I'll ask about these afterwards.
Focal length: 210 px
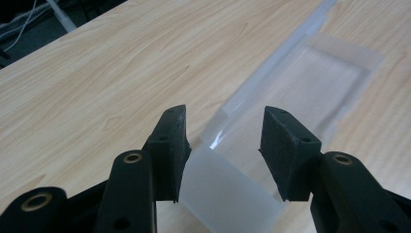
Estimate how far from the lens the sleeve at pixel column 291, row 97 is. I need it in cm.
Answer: 20.1 centimeters
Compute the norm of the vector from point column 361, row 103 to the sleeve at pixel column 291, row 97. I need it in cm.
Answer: 6.0 centimeters
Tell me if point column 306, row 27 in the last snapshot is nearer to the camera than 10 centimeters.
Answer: no
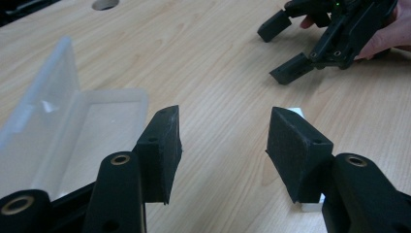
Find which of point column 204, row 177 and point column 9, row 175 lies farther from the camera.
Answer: point column 204, row 177
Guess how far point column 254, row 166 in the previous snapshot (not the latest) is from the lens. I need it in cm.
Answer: 17.1 centimeters
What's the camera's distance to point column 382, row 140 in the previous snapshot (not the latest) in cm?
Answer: 16.8 centimeters
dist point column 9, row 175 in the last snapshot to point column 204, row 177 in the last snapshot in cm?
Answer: 13.2 centimeters
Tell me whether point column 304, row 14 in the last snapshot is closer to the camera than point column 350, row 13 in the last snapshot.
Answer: no
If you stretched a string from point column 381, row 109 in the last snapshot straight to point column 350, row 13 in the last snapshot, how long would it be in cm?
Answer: 10.4 centimeters
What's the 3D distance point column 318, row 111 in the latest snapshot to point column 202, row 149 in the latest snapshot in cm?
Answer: 12.9 centimeters
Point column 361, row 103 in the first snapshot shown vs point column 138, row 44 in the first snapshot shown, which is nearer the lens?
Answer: point column 361, row 103 in the first snapshot shown
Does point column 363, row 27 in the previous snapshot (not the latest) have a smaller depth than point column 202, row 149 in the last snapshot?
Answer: no
